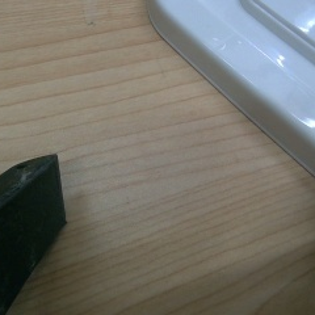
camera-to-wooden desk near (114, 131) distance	0.111 m
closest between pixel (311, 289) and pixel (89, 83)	pixel (311, 289)
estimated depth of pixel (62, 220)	0.095 m
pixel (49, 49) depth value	0.131 m
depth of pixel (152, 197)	0.100 m
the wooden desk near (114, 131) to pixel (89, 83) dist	0.027 m
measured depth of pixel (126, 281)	0.089 m
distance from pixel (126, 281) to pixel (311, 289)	0.057 m
